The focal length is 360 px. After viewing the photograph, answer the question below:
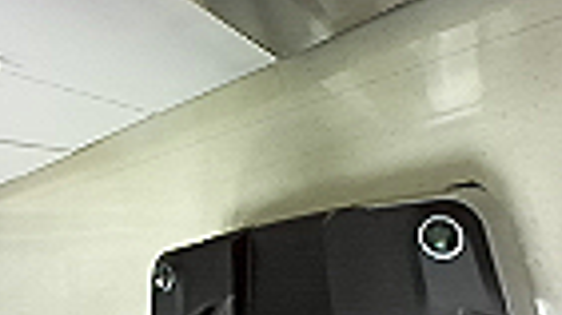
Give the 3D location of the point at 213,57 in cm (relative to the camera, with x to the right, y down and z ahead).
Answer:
(-15.5, -23.0, 83.5)

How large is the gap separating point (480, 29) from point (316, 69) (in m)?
0.38

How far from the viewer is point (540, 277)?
2.052ft

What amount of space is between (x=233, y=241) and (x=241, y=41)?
1.391 ft

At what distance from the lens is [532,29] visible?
0.69 metres

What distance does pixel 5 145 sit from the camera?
1255 millimetres

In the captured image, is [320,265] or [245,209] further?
[245,209]

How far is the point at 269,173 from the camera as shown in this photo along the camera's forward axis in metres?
0.97

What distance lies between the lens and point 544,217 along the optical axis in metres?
0.64

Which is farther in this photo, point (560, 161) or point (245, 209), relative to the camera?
point (245, 209)

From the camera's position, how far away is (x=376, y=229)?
0.51 m

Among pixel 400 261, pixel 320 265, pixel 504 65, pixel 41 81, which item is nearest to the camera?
pixel 400 261

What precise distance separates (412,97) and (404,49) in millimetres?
115

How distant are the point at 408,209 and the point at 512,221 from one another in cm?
31.0

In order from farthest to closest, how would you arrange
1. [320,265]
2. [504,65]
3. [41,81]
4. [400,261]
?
[41,81] → [504,65] → [320,265] → [400,261]

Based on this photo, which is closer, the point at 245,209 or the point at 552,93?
the point at 552,93

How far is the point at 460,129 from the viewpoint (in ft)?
2.40

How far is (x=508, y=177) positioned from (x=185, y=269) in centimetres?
65.2

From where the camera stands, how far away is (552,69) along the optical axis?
2.177 feet

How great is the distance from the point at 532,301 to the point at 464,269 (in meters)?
0.16

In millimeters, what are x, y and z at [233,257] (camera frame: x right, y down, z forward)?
(-88, 185, 667)

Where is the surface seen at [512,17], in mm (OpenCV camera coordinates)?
(461, -279, 707)

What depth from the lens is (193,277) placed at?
27.76 inches
